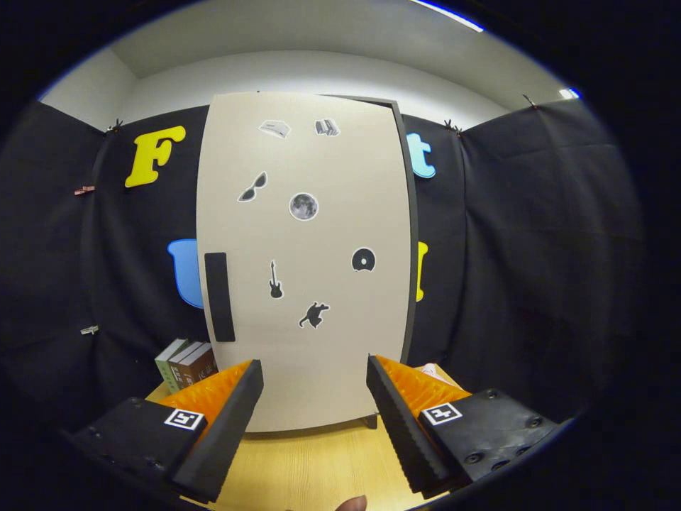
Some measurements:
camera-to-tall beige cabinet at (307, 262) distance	32 centimeters
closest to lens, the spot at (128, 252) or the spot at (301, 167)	the spot at (301, 167)
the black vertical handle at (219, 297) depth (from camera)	28 centimeters
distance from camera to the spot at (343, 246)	34 centimeters
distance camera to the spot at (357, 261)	35 centimeters
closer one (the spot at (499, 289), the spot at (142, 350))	the spot at (142, 350)
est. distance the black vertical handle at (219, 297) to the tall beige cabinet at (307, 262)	13 centimeters
